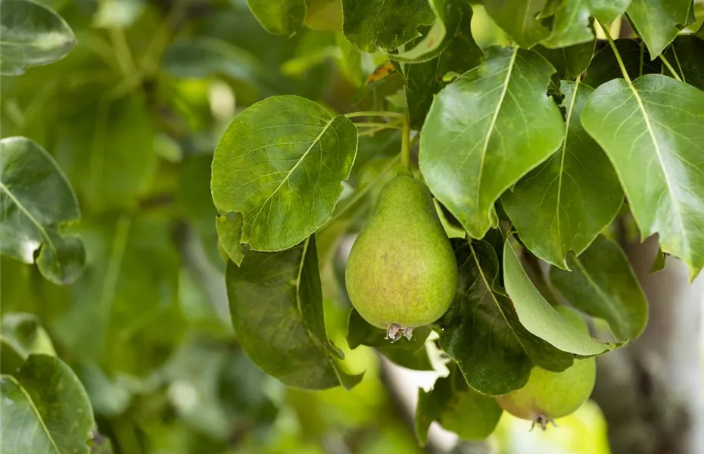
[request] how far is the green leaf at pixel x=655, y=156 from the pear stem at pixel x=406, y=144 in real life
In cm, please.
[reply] 12.1
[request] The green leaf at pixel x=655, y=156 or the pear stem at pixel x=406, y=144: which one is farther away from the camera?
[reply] pear stem
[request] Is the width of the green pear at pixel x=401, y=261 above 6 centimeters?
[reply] No
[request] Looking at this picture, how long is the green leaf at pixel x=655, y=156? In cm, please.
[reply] 7.5
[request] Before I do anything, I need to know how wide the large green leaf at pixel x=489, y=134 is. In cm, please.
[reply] 4.5
